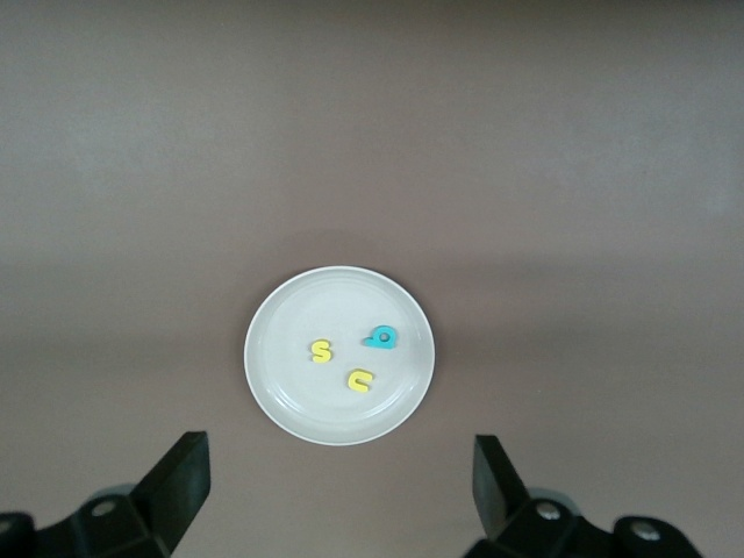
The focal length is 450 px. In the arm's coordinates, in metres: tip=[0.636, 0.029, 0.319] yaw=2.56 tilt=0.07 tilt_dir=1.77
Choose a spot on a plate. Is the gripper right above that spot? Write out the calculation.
Plate: at (292, 315)
Going straight down, the gripper lands at: (346, 289)
Offset right in the picture ≈ -0.058 m
Offset up in the picture ≈ -0.026 m
Picture right, in the arm's axes = (cos(yaw), sin(yaw)) = (cos(2.56), sin(2.56)) = (-0.836, 0.549)
Picture up, in the arm's axes = (-sin(yaw), cos(yaw)) = (-0.549, -0.836)
Move = offset right × picture right + offset up × picture up = -0.058 × (-0.836, 0.549) + (-0.026) × (-0.549, -0.836) = (0.063, -0.010) m
New position = tip + move = (0.636, 0.029) + (0.063, -0.010) = (0.699, 0.019) m
Distance to move = √(0.063² + (-0.010)²) = 0.064 m
Lined up (within 0.02 m)? 0.064 ≥ 0.02, so no
